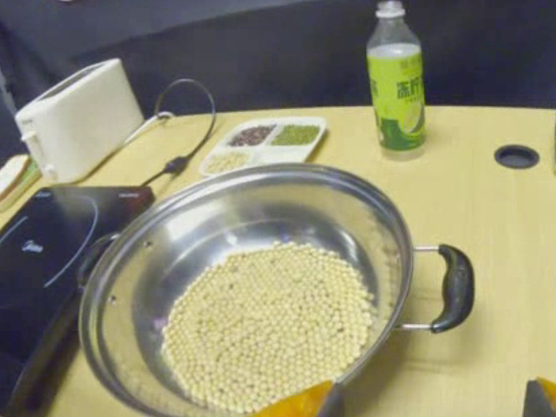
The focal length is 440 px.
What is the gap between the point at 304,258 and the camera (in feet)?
1.25

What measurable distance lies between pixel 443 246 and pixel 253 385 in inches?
7.09

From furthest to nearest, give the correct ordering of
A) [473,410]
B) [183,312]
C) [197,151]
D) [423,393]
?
[197,151] → [183,312] → [423,393] → [473,410]

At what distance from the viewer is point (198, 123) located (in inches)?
30.07

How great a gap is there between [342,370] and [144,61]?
813 mm

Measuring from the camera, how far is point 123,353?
30.7 cm

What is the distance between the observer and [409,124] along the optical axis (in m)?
0.48

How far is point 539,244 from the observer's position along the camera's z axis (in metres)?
0.34

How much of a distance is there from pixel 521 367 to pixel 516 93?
1.907 ft

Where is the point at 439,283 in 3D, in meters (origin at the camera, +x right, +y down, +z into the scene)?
(0.137, 0.074, 0.346)

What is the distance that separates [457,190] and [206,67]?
588 millimetres

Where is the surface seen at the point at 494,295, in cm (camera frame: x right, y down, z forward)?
(17.6, 8.3, 31.6)

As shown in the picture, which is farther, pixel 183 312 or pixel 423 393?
pixel 183 312

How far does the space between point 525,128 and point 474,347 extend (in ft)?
1.28

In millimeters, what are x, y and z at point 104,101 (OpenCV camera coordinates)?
(-335, -214, 730)

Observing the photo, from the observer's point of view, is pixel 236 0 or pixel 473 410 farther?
pixel 236 0

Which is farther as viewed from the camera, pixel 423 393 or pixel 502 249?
pixel 502 249

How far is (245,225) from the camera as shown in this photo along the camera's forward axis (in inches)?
16.41

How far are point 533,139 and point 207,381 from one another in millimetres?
499

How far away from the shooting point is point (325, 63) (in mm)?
737

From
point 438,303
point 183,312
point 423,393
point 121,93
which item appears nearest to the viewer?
point 423,393

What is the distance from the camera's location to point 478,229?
38.2 cm

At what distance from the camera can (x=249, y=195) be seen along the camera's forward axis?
16.26 inches
